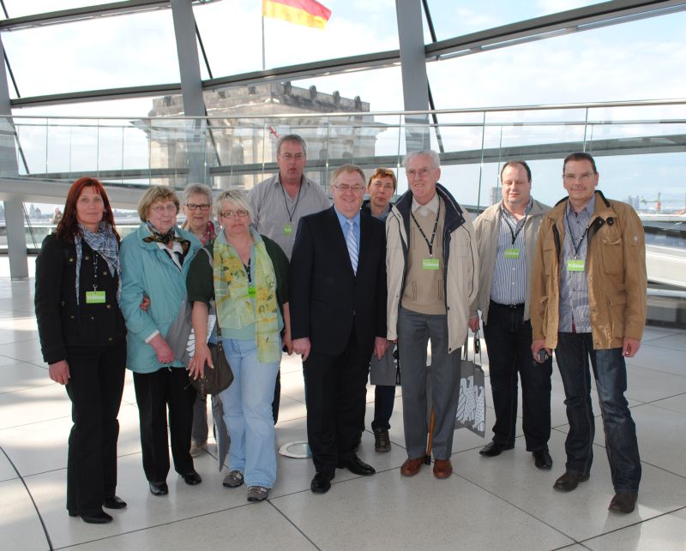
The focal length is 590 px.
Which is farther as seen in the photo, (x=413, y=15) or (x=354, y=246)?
(x=413, y=15)

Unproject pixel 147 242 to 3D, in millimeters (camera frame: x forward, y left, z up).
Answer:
(2744, 909, 151)

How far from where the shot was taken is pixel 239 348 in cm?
284

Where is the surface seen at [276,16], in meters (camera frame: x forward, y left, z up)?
(9.56, 1.07, 4.18)

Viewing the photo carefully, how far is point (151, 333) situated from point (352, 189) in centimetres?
118

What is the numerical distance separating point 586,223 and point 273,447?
1879 millimetres

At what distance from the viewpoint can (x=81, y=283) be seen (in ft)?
8.25

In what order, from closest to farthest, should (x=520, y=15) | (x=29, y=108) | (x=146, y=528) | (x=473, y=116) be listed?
(x=146, y=528) < (x=473, y=116) < (x=520, y=15) < (x=29, y=108)

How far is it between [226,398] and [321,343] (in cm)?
55

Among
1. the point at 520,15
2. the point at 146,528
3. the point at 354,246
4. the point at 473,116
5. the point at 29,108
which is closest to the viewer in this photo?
the point at 146,528

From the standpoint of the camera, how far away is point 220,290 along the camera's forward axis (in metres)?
2.78

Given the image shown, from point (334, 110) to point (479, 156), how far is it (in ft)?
13.5

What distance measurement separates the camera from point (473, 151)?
6.62 metres

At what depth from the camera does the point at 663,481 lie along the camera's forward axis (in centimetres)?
303

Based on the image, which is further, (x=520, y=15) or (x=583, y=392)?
(x=520, y=15)

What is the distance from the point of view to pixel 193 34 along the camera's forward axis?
10.6m

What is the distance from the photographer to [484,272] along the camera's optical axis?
3.28m

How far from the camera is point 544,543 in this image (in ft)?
7.95

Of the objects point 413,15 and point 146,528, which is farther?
point 413,15

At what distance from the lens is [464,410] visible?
326cm

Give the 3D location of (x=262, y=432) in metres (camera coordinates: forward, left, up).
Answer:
(2.86, 0.39, -0.76)

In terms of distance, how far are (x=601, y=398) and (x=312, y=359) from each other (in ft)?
4.59

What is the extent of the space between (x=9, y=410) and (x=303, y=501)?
8.56 ft
